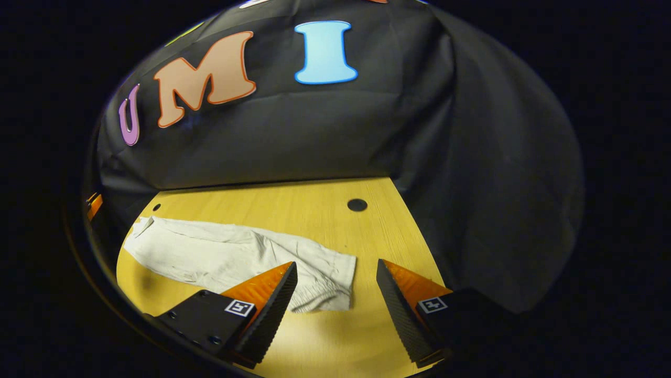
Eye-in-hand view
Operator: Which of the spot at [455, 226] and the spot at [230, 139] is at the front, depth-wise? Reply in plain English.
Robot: Of the spot at [455, 226] and the spot at [230, 139], the one in front from the camera's view is the spot at [230, 139].
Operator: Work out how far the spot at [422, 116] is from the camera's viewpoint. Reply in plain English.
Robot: The camera is separated from the spot at [422, 116] by 38.4 cm.
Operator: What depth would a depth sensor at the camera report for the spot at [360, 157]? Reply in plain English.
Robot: The spot at [360, 157] sits 45.6 cm from the camera.
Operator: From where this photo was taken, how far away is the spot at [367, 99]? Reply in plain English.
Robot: From where the picture was taken, the spot at [367, 99] is about 34.8 cm away.
